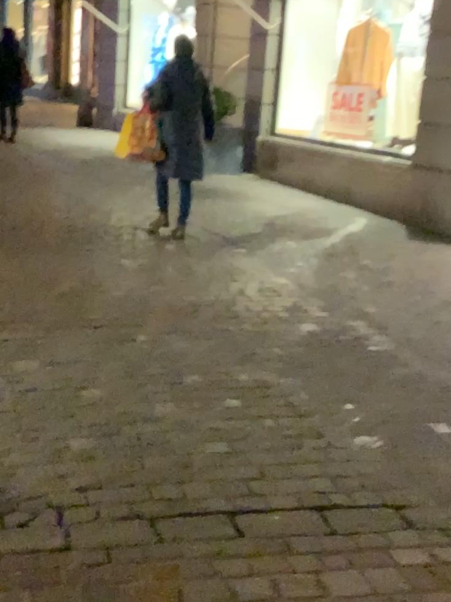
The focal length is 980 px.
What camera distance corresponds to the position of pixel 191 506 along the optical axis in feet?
9.79

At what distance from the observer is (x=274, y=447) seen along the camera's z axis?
11.5 feet

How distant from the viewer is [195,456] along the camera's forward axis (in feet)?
11.0

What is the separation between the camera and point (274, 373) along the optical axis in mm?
4281

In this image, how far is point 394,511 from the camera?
3.05 metres

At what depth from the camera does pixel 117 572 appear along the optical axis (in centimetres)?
257

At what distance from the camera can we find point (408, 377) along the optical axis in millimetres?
4388

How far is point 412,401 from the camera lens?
13.4ft
